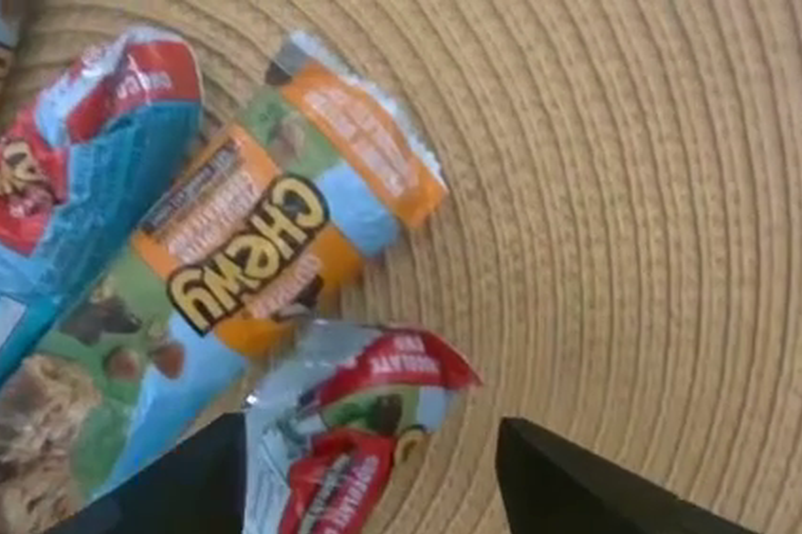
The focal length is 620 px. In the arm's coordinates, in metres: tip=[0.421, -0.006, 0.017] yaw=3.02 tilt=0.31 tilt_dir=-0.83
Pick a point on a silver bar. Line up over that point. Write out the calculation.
Silver bar: pixel (346, 445)
Where the gripper would land: (376, 441)
Gap right in the picture ≈ -0.006 m
Gap up in the picture ≈ -0.002 m
Picture right, in the arm's axes = (cos(yaw), sin(yaw)) = (cos(3.02), sin(3.02)) = (-0.993, 0.121)
Picture up, in the arm's axes = (-sin(yaw), cos(yaw)) = (-0.121, -0.993)
Move = gap right × picture right + gap up × picture up = -0.006 × (-0.993, 0.121) + (-0.002) × (-0.121, -0.993) = (0.006, 0.001) m
New position = tip + move = (0.421, -0.006) + (0.006, 0.001) = (0.427, -0.005) m
Distance to move = √(0.006² + 0.001²) = 0.006 m
Lined up before the move (within 0.02 m)? 0.006 < 0.02, so yes
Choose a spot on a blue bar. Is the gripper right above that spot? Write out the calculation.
Blue bar: pixel (232, 256)
Where the gripper would land: (376, 441)
Gap right in the picture ≈ -0.027 m
Gap up in the picture ≈ 0.032 m
Picture right, in the arm's axes = (cos(yaw), sin(yaw)) = (cos(3.02), sin(3.02)) = (-0.993, 0.121)
Picture up, in the arm's axes = (-sin(yaw), cos(yaw)) = (-0.121, -0.993)
Move = gap right × picture right + gap up × picture up = -0.027 × (-0.993, 0.121) + 0.032 × (-0.121, -0.993) = (0.023, -0.035) m
New position = tip + move = (0.421, -0.006) + (0.023, -0.035) = (0.444, -0.041) m
Distance to move = √(0.023² + (-0.035)²) = 0.042 m
Lined up (within 0.02 m)? 0.042 ≥ 0.02, so no
